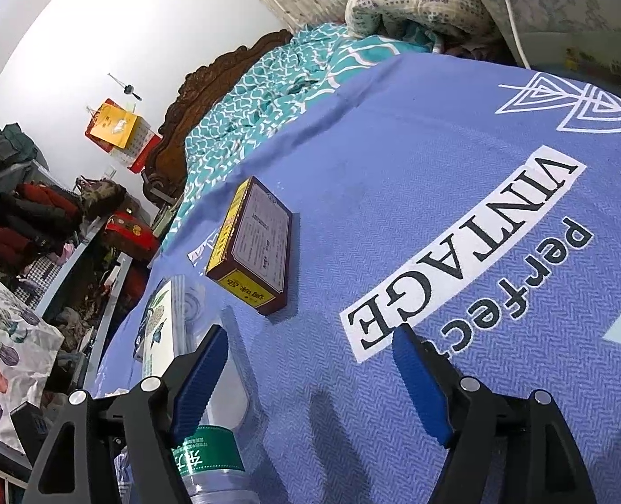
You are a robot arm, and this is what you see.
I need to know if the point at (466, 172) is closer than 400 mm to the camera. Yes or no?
yes
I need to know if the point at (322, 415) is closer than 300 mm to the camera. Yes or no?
yes
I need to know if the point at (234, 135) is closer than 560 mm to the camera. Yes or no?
no
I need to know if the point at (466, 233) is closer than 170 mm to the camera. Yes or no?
yes
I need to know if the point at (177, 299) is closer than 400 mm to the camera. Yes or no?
yes
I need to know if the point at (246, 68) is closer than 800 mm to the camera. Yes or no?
no
